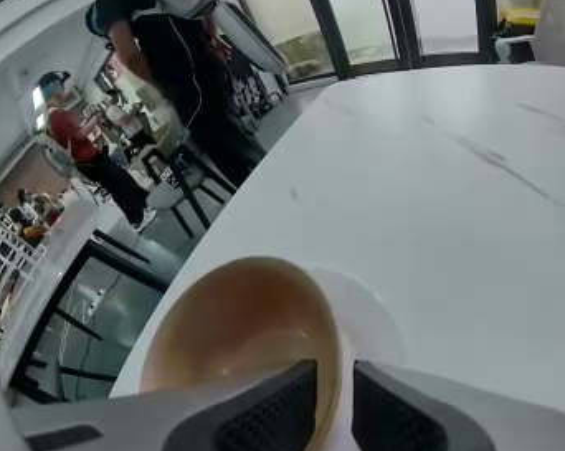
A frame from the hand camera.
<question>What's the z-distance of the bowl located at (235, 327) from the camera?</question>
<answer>That's 14.0 centimeters.</answer>
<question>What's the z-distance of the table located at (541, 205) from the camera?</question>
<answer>That's 12.0 centimeters.</answer>
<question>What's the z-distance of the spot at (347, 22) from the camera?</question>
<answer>That's 220.5 centimeters.</answer>
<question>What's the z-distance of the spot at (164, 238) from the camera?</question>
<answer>That's 210.6 centimeters.</answer>
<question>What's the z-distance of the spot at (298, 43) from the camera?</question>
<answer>That's 273.0 centimeters.</answer>
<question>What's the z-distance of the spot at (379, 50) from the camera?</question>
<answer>That's 225.2 centimeters.</answer>
